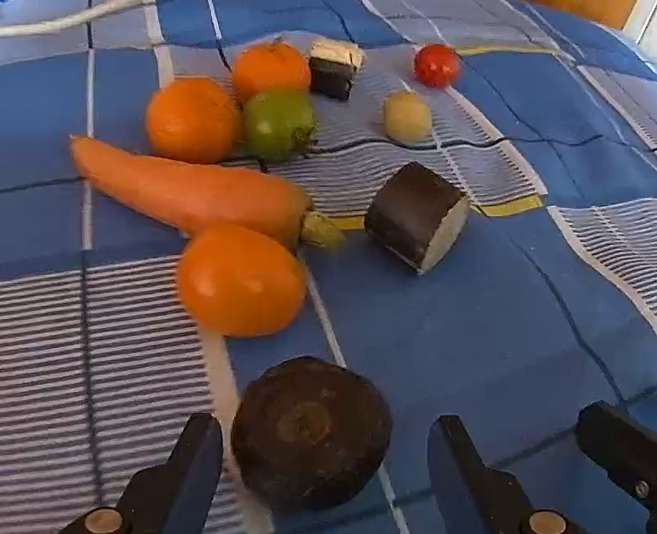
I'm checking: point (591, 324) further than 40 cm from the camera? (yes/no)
no
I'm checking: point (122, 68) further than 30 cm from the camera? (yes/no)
no
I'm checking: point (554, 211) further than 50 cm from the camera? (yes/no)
no
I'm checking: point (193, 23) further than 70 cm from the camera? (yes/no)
no
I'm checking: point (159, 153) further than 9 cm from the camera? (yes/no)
yes
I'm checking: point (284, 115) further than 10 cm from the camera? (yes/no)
yes
